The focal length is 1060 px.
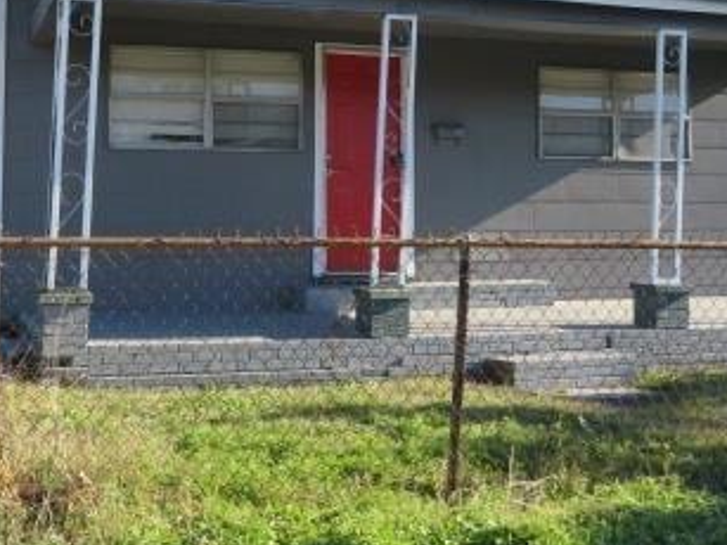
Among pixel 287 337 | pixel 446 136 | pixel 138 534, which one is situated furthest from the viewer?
pixel 446 136

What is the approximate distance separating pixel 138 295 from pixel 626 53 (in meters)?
5.53

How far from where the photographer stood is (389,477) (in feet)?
16.7

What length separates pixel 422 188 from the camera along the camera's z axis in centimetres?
1030

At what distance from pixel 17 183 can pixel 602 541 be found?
6059 millimetres

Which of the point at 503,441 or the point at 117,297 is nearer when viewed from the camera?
the point at 503,441

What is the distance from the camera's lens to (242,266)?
9.66 metres

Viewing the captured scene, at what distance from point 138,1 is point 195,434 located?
3843 mm

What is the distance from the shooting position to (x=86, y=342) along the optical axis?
7119 mm

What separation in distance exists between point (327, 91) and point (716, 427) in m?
4.80

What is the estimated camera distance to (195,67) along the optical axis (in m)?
9.42

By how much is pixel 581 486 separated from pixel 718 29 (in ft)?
20.1

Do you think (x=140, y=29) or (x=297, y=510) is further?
(x=140, y=29)

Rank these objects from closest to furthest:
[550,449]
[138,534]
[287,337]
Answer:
[138,534]
[550,449]
[287,337]

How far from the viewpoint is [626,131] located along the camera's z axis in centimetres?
1121

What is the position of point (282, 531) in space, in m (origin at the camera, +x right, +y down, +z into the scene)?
(-0.31, 0.98, 4.13)

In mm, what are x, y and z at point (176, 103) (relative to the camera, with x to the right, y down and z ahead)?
(-1680, -1520, 9378)

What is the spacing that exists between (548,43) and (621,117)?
3.83 ft

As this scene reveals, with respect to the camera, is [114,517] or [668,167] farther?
[668,167]

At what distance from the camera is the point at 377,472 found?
5.15m

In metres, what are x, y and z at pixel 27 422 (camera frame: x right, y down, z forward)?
(-1.38, 0.62, 4.32)

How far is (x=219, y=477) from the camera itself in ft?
15.8

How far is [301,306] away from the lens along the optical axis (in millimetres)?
9561
